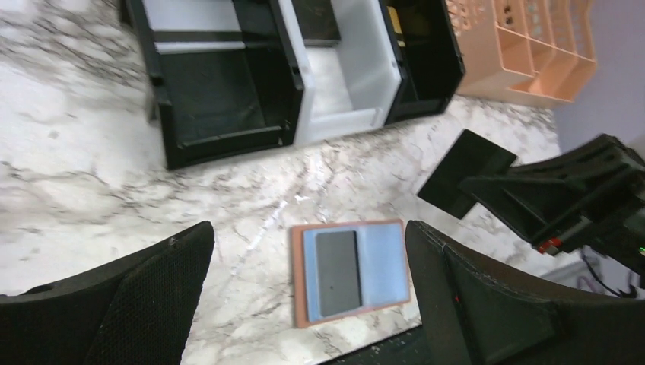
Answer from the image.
> The surface at (116, 144) and the surface at (243, 183): distance? (in cm) Digits only.
11.3
> Taking 50 cm as the threshold, is the surface at (116, 144) beyond it from the camera? True or false?
false
> Tell me the distance from the viewpoint to the surface at (263, 211). (in cm) Digits only.
33.5
